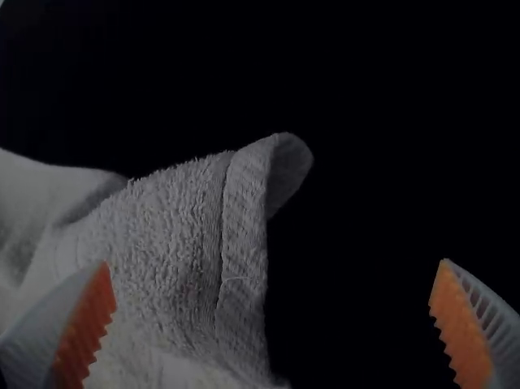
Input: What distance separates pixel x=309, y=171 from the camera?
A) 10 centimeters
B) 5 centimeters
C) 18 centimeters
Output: C
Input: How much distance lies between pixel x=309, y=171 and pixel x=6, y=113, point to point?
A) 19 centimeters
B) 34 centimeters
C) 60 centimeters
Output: B
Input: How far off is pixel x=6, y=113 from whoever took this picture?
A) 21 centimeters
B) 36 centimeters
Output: B
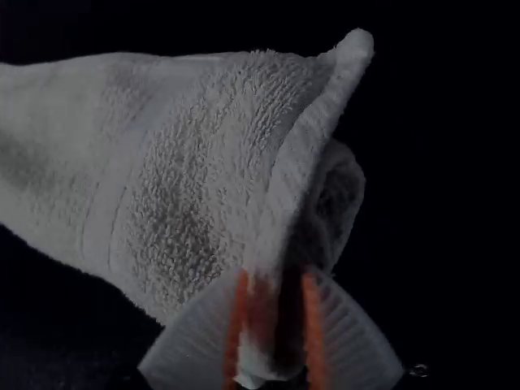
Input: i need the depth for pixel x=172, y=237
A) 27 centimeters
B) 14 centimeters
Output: B
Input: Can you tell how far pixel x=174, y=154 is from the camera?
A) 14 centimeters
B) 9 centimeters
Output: A
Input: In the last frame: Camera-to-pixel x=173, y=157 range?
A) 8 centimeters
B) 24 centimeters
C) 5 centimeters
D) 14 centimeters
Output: D
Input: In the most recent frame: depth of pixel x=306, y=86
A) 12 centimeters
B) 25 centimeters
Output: A
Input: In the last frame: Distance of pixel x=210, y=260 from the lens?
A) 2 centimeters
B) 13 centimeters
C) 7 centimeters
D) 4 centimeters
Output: B
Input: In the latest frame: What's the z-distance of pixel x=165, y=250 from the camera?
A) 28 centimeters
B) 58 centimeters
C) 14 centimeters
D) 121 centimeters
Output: C
